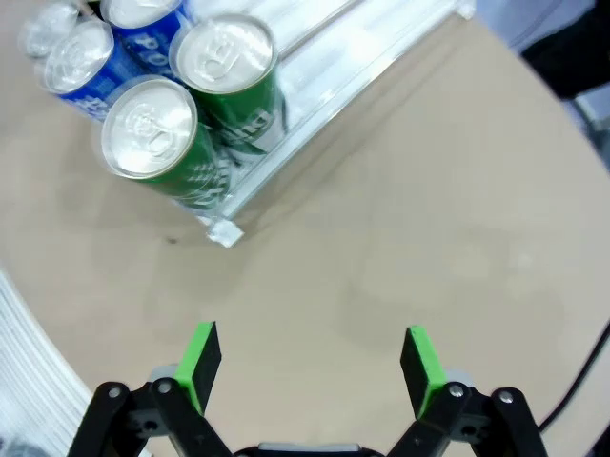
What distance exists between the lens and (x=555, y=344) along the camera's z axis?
292mm

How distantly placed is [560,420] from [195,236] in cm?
46.7

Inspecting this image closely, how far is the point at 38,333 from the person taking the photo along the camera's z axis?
282 millimetres

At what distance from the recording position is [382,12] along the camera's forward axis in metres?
0.296

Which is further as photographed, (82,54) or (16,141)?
(16,141)

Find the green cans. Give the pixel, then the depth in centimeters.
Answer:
[153,133], 14.7 centimeters

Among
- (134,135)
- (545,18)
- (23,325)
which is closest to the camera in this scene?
(134,135)

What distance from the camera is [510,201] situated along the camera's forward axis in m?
0.297

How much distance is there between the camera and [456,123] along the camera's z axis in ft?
0.979

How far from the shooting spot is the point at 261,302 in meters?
0.289

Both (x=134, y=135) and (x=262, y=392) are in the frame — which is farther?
(x=262, y=392)

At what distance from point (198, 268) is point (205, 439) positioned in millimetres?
227

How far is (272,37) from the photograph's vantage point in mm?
150

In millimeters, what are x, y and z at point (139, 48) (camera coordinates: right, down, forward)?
(-99, -114, 169)

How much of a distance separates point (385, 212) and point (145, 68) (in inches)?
8.79

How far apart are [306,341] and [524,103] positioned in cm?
34.0

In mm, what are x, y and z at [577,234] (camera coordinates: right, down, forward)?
(307, -2, 298)

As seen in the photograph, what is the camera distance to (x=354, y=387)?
0.944ft

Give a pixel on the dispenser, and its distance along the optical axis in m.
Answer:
(324, 77), 0.291 m
